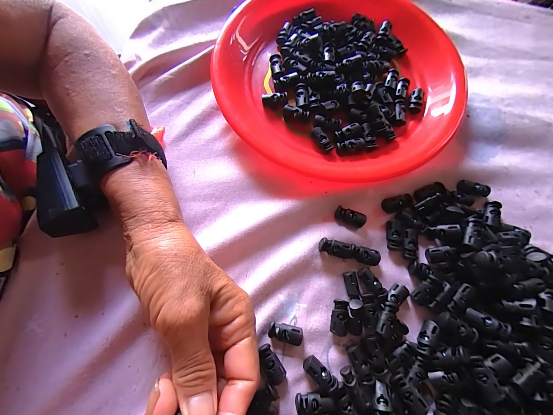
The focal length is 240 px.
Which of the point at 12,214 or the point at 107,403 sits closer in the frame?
the point at 107,403

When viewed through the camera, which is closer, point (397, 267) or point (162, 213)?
point (162, 213)

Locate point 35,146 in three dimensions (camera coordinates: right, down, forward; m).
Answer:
(-0.253, -0.064, 0.250)

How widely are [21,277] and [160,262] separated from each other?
5.96 inches

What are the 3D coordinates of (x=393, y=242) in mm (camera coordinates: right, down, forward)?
(107, 32, 218)

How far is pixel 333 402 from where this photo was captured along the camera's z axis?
0.590 feet

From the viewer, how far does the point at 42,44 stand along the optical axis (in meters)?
0.188

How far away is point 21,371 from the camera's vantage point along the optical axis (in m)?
0.181

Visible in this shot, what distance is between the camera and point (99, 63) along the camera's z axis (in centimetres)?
19.6

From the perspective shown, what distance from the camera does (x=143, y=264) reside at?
0.147 m

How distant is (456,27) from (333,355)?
403mm

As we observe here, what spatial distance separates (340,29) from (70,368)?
0.405 metres

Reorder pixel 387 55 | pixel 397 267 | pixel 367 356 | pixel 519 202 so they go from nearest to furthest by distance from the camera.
pixel 367 356 < pixel 397 267 < pixel 519 202 < pixel 387 55

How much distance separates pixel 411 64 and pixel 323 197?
0.200 m

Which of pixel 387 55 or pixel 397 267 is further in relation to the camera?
pixel 387 55

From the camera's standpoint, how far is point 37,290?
0.648 feet

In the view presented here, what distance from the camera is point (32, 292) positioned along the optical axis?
196 mm

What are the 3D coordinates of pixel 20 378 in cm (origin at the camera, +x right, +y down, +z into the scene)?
(-19.3, 12.9, 18.0)

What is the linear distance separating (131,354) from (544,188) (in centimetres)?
41.8

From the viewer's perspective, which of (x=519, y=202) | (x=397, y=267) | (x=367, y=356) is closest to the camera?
(x=367, y=356)

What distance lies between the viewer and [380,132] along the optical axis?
23.9 cm

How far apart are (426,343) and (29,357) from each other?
312 millimetres

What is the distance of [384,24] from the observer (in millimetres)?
283
